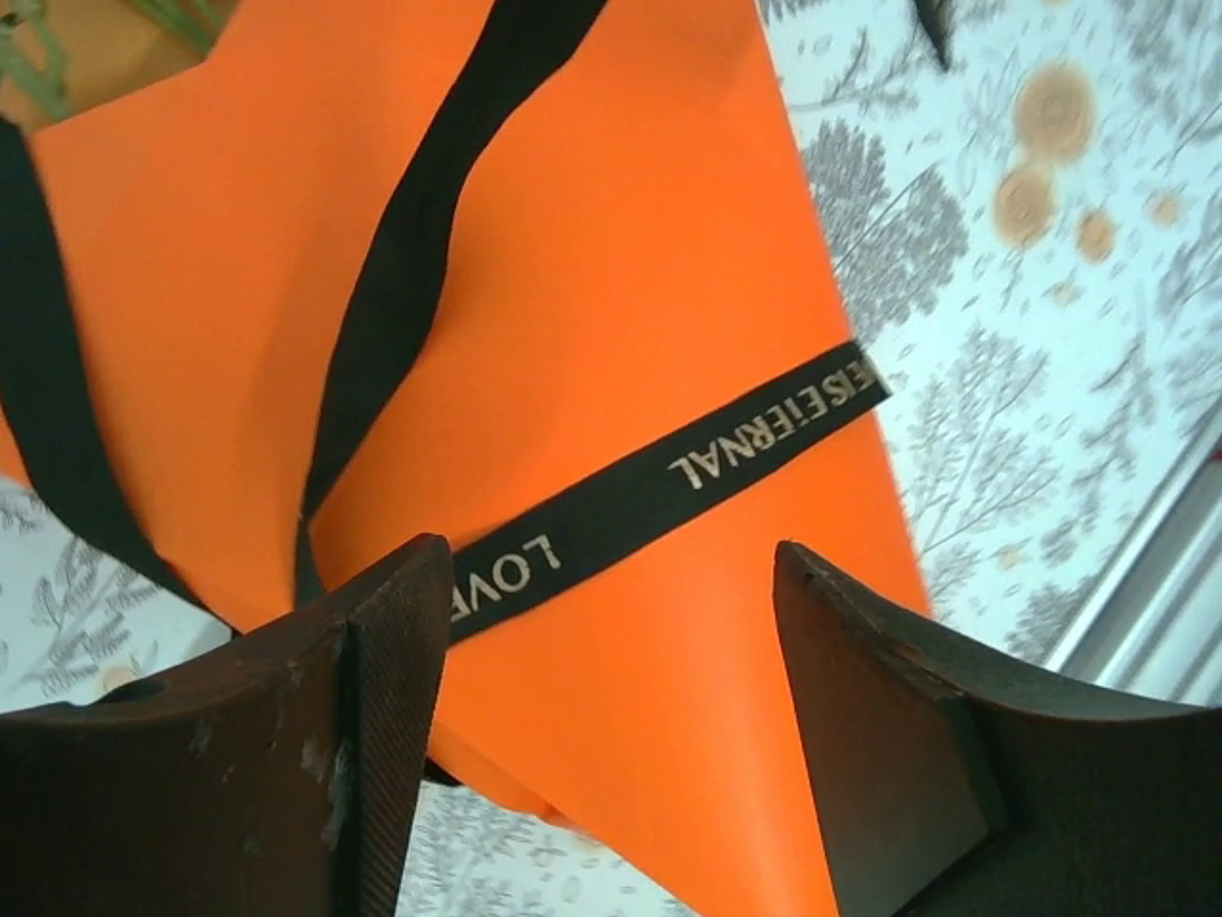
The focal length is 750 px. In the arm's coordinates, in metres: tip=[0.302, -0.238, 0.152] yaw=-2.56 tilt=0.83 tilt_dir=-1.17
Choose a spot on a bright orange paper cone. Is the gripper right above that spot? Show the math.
Bright orange paper cone: at (638, 277)
Spot straight below the gripper: (569, 514)
Offset right in the picture ≈ 0.023 m
Offset up in the picture ≈ 0.070 m
Picture right, in the arm's axes = (cos(yaw), sin(yaw)) = (cos(-2.56), sin(-2.56)) = (-0.836, -0.549)
Picture up, in the arm's axes = (-sin(yaw), cos(yaw)) = (0.549, -0.836)
Move = offset right × picture right + offset up × picture up = 0.023 × (-0.836, -0.549) + 0.070 × (0.549, -0.836) = (0.019, -0.071) m
New position = tip + move = (0.302, -0.238) + (0.019, -0.071) = (0.321, -0.309) m
Distance to move = √(0.019² + (-0.071)²) = 0.073 m
Lined up (within 0.02 m)? 0.073 ≥ 0.02, so no
